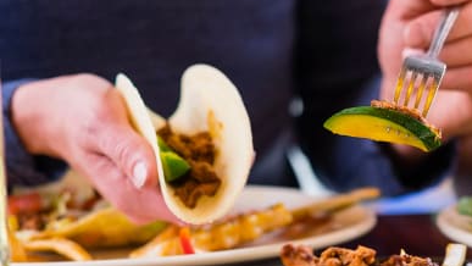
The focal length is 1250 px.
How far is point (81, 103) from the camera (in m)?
0.891
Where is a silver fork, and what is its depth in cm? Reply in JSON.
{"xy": [425, 70], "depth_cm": 86.6}
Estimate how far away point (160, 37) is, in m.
1.316
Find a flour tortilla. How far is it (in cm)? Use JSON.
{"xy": [199, 117], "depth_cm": 90.9}
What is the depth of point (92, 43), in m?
1.285
